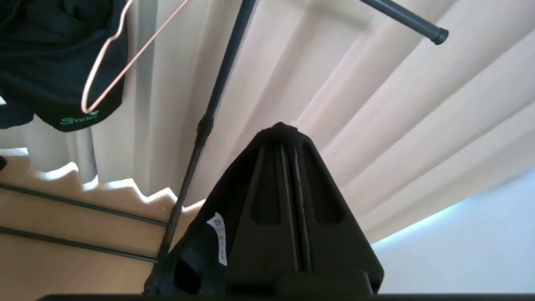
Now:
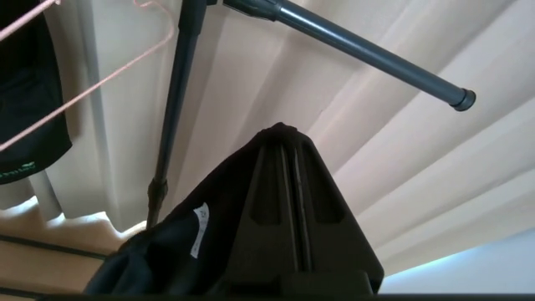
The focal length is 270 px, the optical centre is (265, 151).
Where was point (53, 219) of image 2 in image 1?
[88, 182]
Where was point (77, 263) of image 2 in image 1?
[110, 221]
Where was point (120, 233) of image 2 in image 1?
[147, 198]
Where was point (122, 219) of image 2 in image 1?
[150, 183]
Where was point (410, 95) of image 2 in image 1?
[404, 52]
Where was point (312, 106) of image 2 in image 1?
[325, 64]
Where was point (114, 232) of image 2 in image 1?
[141, 197]
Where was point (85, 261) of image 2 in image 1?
[118, 219]
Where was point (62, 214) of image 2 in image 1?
[96, 177]
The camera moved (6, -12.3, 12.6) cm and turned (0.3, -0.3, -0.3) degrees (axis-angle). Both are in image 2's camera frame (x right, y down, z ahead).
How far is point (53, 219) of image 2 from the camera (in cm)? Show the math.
Same point in image 1: (88, 182)
Lens distortion: small
Corrected for the turn = (88, 182) rotated by (-0.3, 0.3, 0.3) degrees = (90, 182)
Shift in x = 90 - 53 = 37 px
Pixels from centre = 90 - 265 = -175 px
Depth = (focal length * move right - pixels from centre * move ahead) / shift = (270 * 6 - (-175) * 12.6) / 37 = (1620 - (-2205)) / 37 = 3825 / 37 = 103.4 cm
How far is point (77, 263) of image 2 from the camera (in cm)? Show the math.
Same point in image 1: (110, 221)
Lens distortion: small
Corrected for the turn = (110, 221) rotated by (-0.3, 0.3, 0.3) degrees = (111, 221)
Shift in y = 221 - 263 = -42 px
Pixels from centre = 221 - 151 = 70 px
Depth = (focal length * move down - pixels from centre * move ahead) / shift = (270 * (-12.3) - 70 * 12.6) / (-42) = (-3321 - 882) / (-42) = -4203 / (-42) = 100.1 cm
